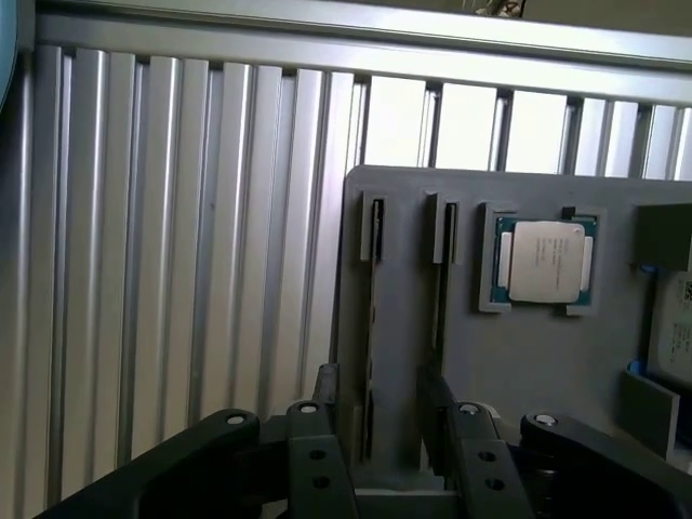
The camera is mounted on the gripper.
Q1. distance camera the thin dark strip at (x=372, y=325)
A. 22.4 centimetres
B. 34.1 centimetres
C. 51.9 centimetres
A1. A

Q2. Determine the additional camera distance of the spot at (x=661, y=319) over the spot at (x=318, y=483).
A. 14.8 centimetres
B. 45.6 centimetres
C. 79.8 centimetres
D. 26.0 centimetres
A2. A

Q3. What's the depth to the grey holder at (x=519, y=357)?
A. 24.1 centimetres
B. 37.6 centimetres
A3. A

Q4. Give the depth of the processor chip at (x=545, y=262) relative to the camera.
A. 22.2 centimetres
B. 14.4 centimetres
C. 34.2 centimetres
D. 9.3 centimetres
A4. A

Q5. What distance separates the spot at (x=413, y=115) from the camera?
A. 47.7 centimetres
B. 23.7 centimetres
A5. B

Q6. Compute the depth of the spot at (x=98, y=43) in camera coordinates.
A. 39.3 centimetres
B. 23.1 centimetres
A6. B

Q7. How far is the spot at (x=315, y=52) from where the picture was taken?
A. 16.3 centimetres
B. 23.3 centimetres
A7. B

